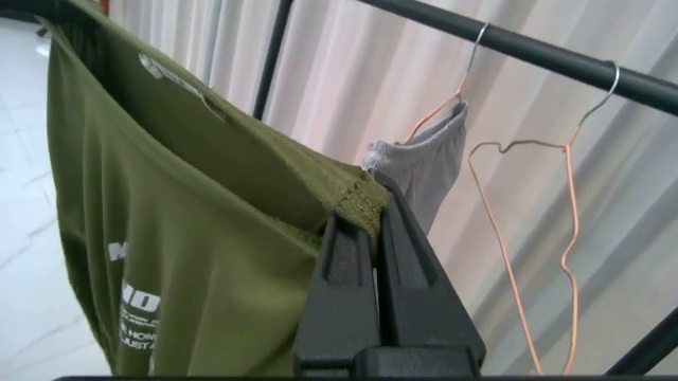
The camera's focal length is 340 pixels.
Along the camera's viewing axis, the surface at (510,240) is 42.8 inches out.
Along the camera's viewing axis, the surface at (625,142) is 33.8 inches out.
Along the camera's viewing axis, the surface at (48,199) is 56.7 inches out.
Along the camera's viewing axis, the surface at (320,22) is 60.2 inches out.
Along the camera's viewing axis, the surface at (534,294) is 40.2 inches out.
Along the camera's viewing axis, the surface at (318,145) is 62.2 inches out.
